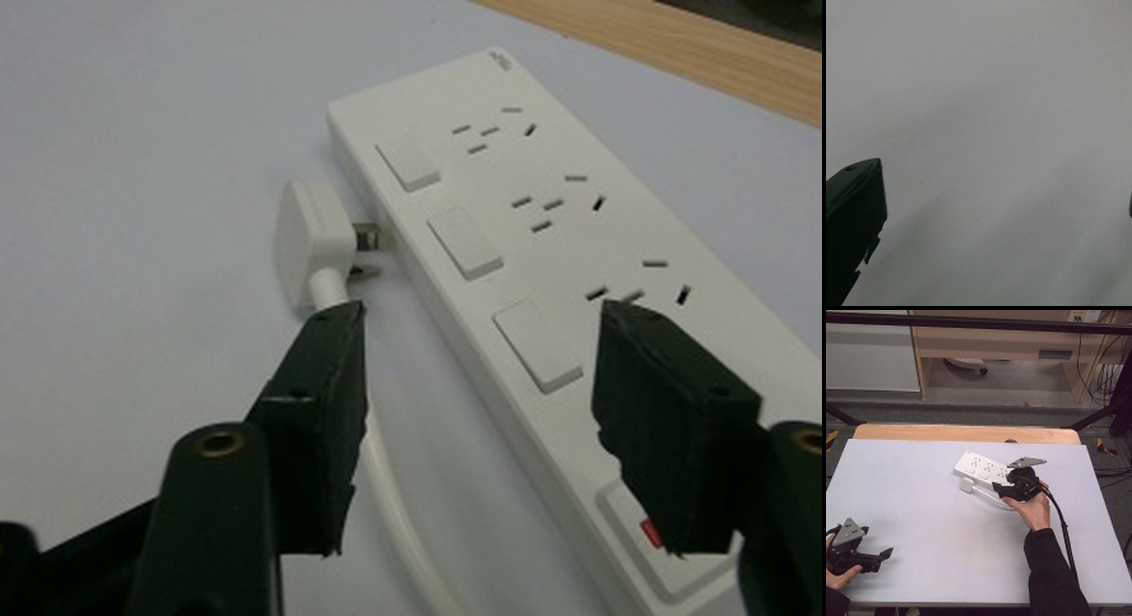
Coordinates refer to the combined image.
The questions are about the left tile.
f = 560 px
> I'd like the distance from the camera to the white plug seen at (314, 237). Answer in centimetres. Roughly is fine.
Depth: 18 centimetres.
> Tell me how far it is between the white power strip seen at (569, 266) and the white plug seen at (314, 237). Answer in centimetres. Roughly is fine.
Around 8 centimetres, point to point.
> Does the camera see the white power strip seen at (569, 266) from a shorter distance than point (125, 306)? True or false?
True
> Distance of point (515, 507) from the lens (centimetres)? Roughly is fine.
That's 16 centimetres.
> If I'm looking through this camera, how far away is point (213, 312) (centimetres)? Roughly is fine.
It's 21 centimetres away.
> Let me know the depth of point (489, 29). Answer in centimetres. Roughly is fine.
Approximately 30 centimetres.
